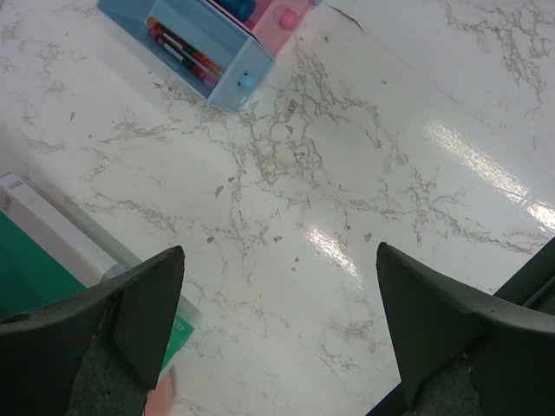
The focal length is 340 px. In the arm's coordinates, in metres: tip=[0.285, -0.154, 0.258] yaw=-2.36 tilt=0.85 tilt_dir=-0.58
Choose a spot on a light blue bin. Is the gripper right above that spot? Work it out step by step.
Light blue bin: at (195, 21)
Where the gripper would land: (332, 213)
Gap right in the picture ~ -0.157 m
Gap up in the picture ~ 0.225 m
Picture right, in the arm's axes = (cos(yaw), sin(yaw)) = (cos(-2.36), sin(-2.36)) = (-0.710, -0.704)
Picture up, in the arm's axes = (-sin(yaw), cos(yaw)) = (0.704, -0.710)
Move = gap right * picture right + gap up * picture up = -0.157 * (-0.710, -0.704) + 0.225 * (0.704, -0.710) = (0.270, -0.049) m
Target = tip + move = (0.285, -0.154) + (0.270, -0.049) = (0.555, -0.203) m
Distance to move = sqrt(0.270**2 + (-0.049)**2) = 0.274 m
Lined up (within 0.02 m)? 0.274 >= 0.02, so no
